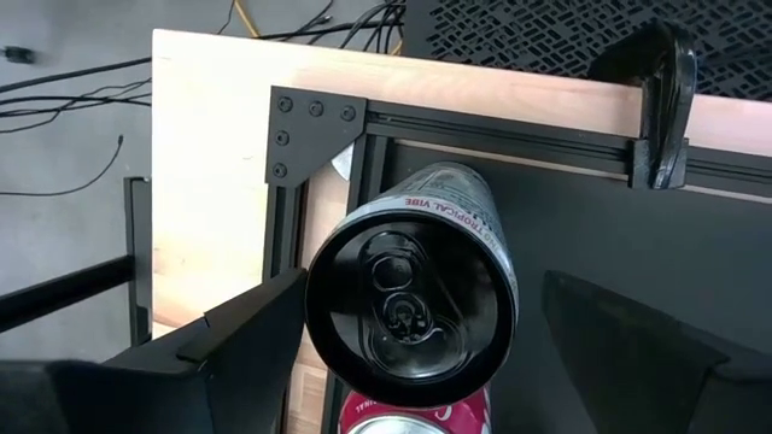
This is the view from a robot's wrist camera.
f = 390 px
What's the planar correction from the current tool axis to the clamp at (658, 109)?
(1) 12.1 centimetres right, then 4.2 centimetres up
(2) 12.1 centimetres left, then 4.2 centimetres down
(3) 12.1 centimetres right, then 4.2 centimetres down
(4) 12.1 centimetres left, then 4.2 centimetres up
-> 1
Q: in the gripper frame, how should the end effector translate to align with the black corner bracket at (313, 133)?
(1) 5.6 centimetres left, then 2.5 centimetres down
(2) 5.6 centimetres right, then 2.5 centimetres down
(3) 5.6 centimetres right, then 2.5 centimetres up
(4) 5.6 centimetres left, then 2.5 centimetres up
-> 4
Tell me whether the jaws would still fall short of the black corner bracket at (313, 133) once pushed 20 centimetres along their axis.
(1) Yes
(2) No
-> 2
